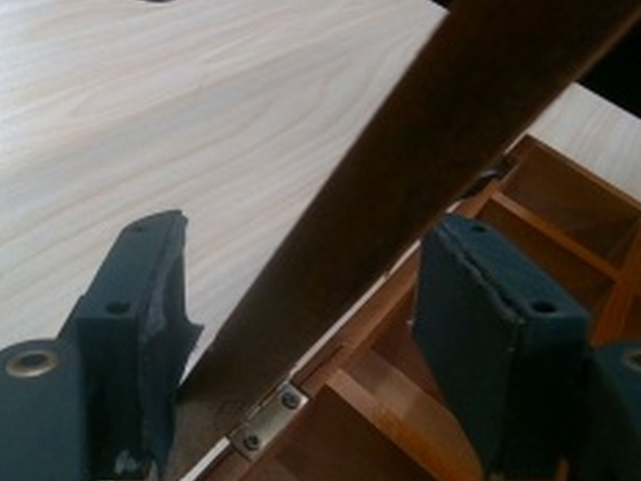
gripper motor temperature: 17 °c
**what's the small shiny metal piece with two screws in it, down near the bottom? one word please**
hinge

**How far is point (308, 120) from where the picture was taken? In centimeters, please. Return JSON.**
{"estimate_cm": 35.0}

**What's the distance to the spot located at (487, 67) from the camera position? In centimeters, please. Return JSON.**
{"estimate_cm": 4.4}

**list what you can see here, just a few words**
gripper fingers, wooden box with lid, hinge, pale wood-grain surface

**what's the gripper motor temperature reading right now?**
the gripper motor is reading 17 °c.

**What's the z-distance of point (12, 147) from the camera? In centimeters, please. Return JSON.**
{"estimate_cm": 25.2}

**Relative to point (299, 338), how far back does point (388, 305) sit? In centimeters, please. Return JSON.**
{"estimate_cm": 11.9}

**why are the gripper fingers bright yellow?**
they aren't yellow, they're a dark blue-grey.

